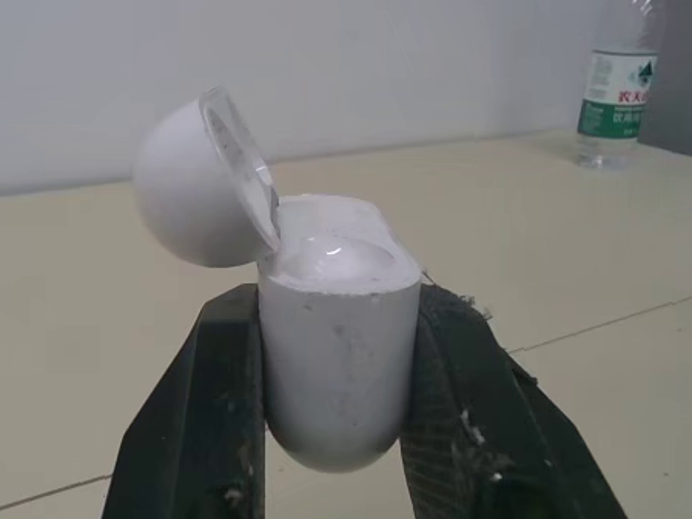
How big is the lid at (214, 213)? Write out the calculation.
True size ≈ 2.0 cm
Endpoints: (168, 119), (240, 264)
Apparent size = √((240 - 168)² + (264 - 119)²) = 162 px
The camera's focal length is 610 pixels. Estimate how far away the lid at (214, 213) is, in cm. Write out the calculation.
Distance from the camera = focal length · true size / apparent size = 610 · 2.0 / 162 = 7.5 cm
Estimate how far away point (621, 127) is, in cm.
65.9
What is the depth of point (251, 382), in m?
0.067
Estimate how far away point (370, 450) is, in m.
0.079
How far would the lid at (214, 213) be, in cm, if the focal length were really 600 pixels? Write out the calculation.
Distance from the camera = focal length · true size / apparent size = 600 · 2.0 / 162 = 7.4 cm
